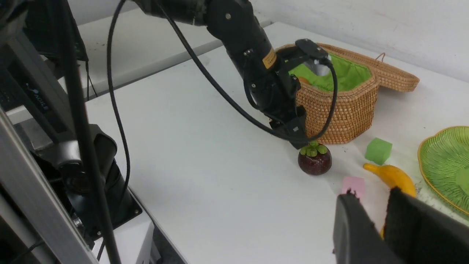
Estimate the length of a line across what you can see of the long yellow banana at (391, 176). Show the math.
True size: about 3.6 cm
Edges: (386, 184), (398, 168)
Size in pixels = sqrt((398 - 386)^2 + (184 - 168)^2) = 20 px
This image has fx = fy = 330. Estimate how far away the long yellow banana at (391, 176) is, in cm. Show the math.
Depth = focal length * true size / size in pixels = 330 * 3.6 / 20 = 59.4 cm
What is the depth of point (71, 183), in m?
0.523
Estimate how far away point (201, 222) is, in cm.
59.4
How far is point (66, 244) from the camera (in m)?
0.223
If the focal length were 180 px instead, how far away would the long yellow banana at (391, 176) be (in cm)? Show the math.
Depth = focal length * true size / size in pixels = 180 * 3.6 / 20 = 32.4 cm
